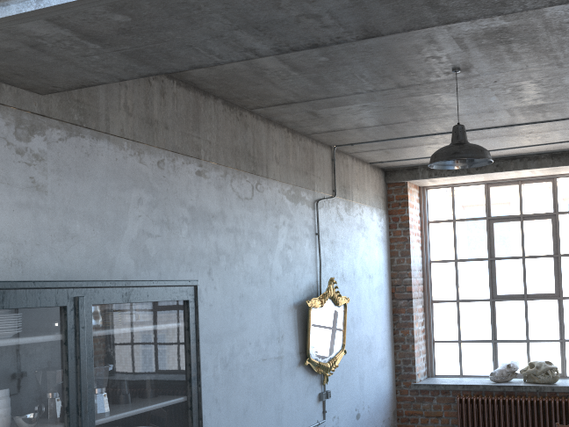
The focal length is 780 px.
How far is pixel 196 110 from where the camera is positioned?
6383mm

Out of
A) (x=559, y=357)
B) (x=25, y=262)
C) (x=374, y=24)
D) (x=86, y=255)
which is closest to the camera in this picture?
(x=374, y=24)

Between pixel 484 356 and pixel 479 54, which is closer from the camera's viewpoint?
pixel 479 54

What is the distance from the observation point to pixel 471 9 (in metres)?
3.53

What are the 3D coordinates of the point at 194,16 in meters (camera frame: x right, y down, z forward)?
(-0.40, -0.86, 3.48)

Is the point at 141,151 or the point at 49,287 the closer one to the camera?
the point at 49,287

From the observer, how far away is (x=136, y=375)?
172 inches

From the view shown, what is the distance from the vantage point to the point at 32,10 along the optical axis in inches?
131

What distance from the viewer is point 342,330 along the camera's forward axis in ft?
29.4

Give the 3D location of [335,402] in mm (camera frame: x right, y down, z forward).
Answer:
(588, 2166, 8804)

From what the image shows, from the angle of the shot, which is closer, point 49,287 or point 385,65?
point 49,287

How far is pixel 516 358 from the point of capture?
11150 millimetres

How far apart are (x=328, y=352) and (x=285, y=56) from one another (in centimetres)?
394

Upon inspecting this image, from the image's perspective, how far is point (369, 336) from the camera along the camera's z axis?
10094mm

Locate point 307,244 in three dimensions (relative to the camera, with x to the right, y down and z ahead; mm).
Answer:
(250, 338, 8372)

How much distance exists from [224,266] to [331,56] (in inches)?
78.6

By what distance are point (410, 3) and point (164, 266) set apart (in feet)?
9.94

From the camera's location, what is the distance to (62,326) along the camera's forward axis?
12.6 feet

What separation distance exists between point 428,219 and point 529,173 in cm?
169

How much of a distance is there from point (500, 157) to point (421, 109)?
11.4 ft

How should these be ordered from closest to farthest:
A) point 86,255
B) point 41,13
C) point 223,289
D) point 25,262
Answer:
point 41,13 → point 25,262 → point 86,255 → point 223,289

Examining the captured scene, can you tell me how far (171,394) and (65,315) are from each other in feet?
3.63

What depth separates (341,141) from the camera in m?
8.99
